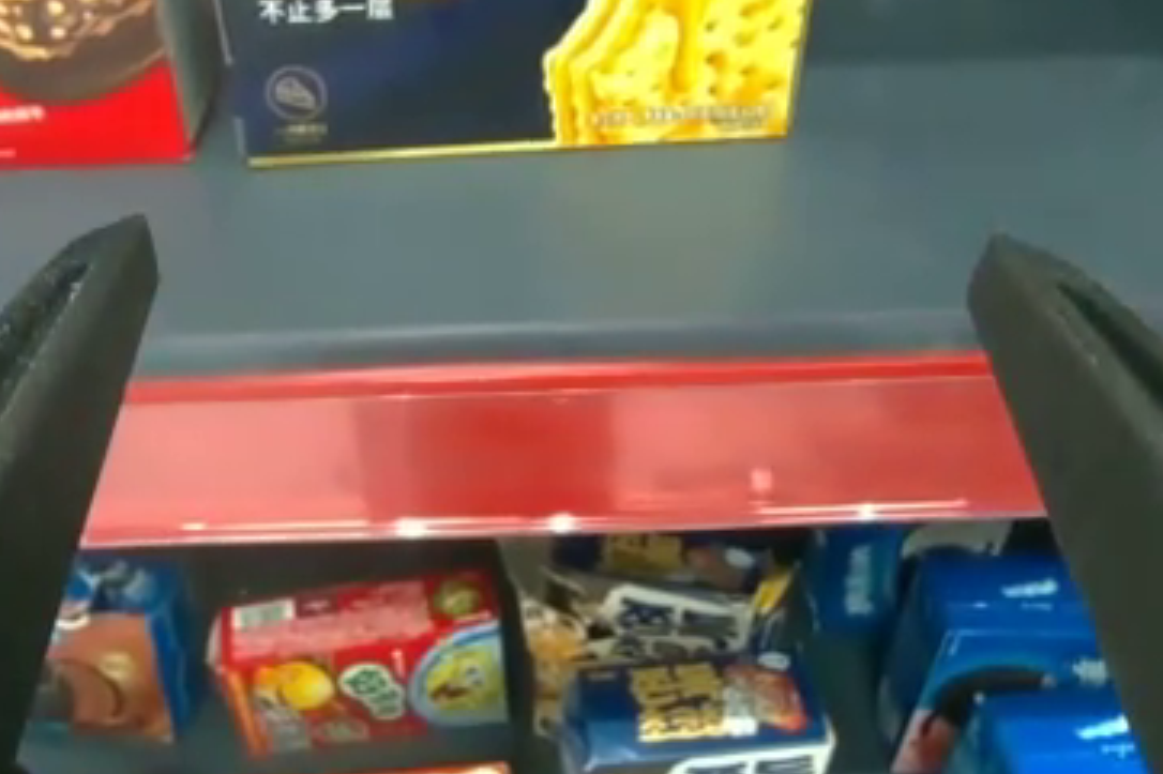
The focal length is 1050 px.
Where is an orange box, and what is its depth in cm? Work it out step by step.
Location: (355, 663)
Edge pixels: (215, 681), (499, 644)
Size in the image = √((499 - 215)² + (681 - 644)²) = 286 px
Actual size ≈ 14.0 cm
Depth = focal length × actual size / size in the image = 1050 × 14.0 / 286 = 51.4 cm
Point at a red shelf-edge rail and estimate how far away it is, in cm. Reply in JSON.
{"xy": [461, 451], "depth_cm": 22.6}
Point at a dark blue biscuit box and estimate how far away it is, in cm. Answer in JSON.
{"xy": [695, 743], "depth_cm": 39.9}
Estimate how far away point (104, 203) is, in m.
0.271
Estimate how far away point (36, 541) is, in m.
0.093
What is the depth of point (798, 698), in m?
0.410
